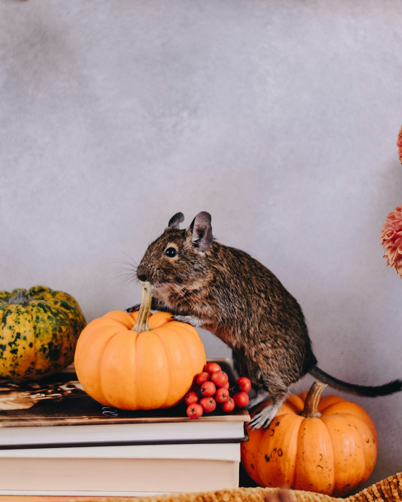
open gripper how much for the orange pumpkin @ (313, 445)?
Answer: 9.1 centimeters
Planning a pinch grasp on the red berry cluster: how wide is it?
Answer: 4.1 centimeters
